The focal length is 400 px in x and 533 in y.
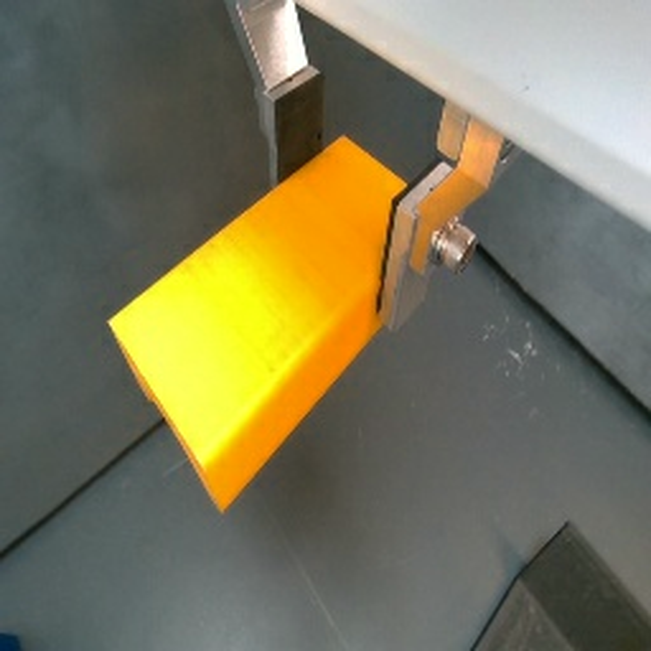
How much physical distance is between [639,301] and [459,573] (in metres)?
0.207

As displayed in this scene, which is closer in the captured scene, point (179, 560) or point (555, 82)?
point (555, 82)

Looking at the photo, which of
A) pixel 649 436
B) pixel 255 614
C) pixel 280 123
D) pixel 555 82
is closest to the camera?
pixel 555 82

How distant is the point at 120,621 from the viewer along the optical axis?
0.763 feet

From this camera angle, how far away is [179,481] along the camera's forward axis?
268 millimetres

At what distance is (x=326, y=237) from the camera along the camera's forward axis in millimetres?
131

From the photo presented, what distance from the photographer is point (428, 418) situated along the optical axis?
0.295m

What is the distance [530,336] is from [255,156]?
246 mm

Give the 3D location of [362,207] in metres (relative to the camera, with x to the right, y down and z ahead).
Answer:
(0.015, -0.031, 0.138)

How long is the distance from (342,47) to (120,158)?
0.181m

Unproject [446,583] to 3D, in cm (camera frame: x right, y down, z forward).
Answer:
(8.0, 12.0, 24.8)

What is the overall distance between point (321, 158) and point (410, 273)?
54 millimetres

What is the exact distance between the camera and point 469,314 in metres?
0.336

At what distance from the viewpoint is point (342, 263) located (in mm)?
126

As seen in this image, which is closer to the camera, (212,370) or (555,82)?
(555,82)

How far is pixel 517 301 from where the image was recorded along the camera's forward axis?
34.3cm

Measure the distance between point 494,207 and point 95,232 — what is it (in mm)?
315

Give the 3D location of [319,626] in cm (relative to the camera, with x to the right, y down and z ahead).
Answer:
(0.1, 13.4, 23.6)

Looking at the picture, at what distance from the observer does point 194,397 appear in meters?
0.103

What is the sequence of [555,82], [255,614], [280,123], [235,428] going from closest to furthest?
[555,82]
[235,428]
[280,123]
[255,614]

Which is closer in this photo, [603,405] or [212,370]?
[212,370]

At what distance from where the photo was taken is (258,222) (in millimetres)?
133

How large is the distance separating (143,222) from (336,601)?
217 mm
